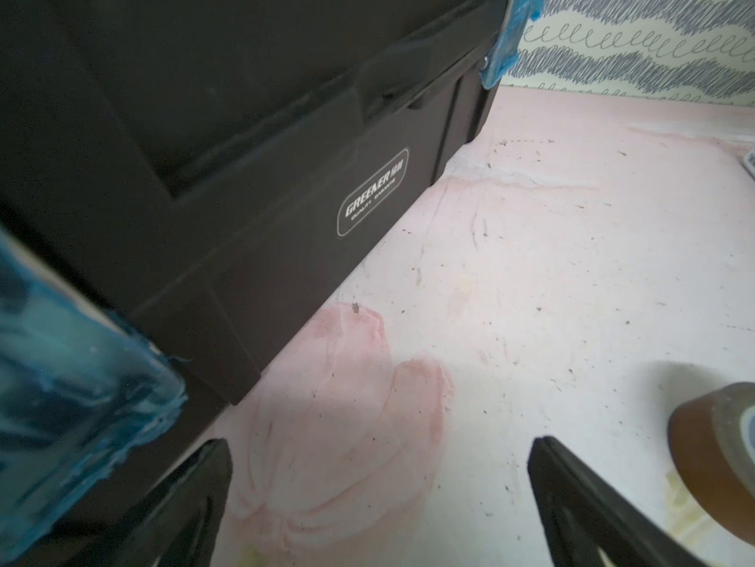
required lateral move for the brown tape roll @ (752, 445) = Right.
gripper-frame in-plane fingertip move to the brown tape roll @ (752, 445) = 5.7 inches right and 0.9 inches down.
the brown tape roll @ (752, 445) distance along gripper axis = 0.8 inches.
